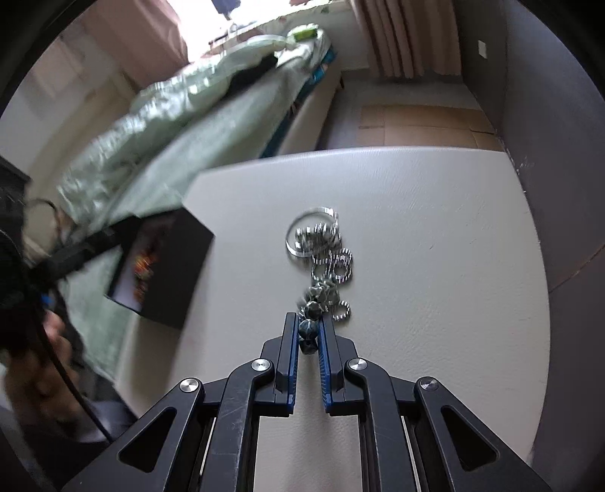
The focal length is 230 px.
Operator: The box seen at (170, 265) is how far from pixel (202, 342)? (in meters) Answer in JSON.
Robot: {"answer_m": 0.082}
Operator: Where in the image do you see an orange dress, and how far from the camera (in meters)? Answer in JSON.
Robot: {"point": null, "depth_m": null}
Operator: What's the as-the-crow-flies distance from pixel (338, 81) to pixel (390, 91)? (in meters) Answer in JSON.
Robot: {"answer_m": 0.313}
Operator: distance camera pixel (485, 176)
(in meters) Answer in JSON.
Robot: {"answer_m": 0.162}
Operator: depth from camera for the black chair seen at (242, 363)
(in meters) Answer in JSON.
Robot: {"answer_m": null}
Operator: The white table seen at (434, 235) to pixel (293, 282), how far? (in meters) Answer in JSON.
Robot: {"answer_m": 0.120}
